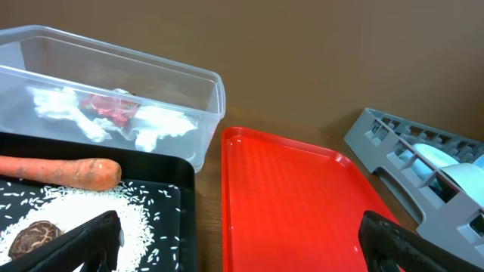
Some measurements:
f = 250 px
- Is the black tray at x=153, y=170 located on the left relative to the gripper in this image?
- yes
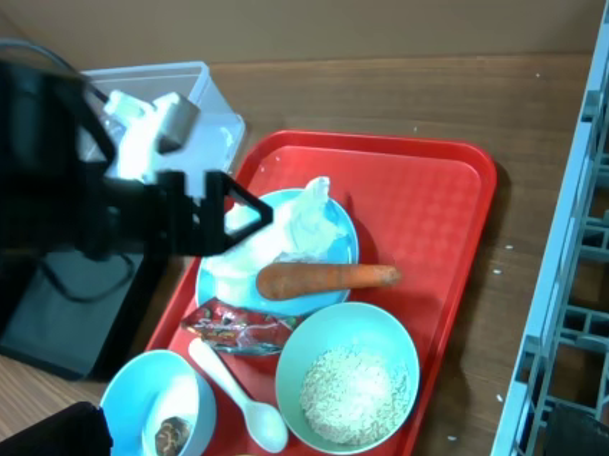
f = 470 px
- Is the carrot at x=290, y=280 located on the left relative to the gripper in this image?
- yes
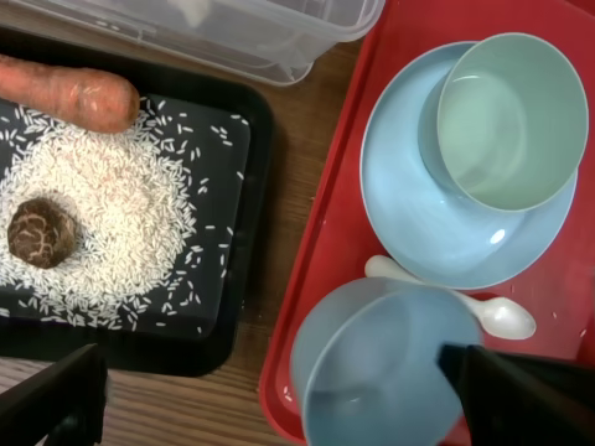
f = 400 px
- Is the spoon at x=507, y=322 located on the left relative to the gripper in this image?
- no
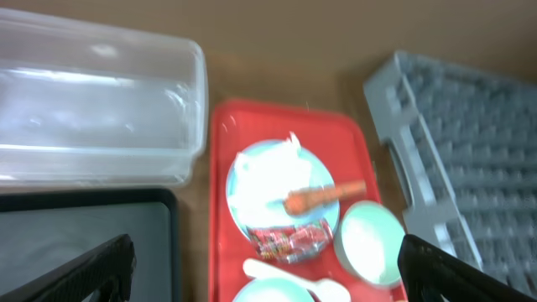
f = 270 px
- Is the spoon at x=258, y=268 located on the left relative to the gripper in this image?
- yes
